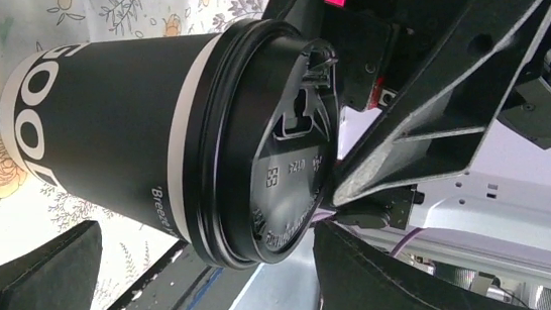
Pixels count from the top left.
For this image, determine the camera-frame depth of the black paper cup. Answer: That's 4.9 inches.
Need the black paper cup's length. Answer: Maybe 4.7 inches.
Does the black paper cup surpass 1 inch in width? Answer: Yep.
